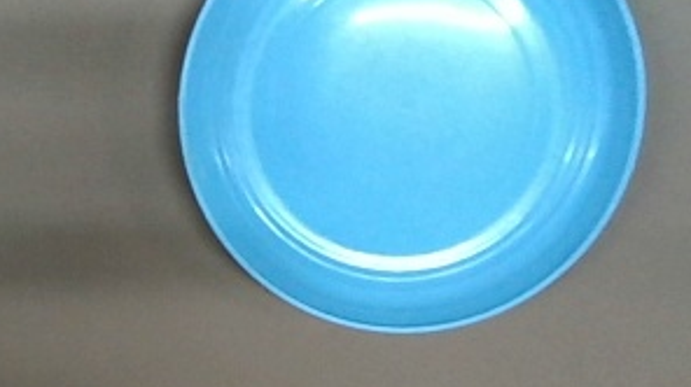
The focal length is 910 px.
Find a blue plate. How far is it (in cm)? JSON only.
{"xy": [414, 101], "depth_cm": 40.2}
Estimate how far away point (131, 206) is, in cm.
41.7
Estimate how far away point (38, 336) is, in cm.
43.2
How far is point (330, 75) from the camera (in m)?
0.399
